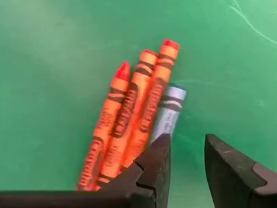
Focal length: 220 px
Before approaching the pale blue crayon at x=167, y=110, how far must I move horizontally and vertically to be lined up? Just 1.3 centimeters to the left and 1.4 centimeters up.
